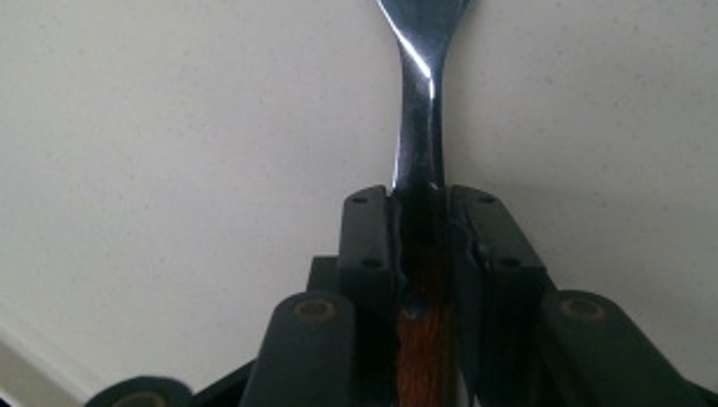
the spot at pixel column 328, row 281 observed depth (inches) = 3.3
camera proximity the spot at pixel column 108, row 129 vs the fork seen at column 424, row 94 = fork seen at column 424, row 94
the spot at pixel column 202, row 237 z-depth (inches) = 5.5
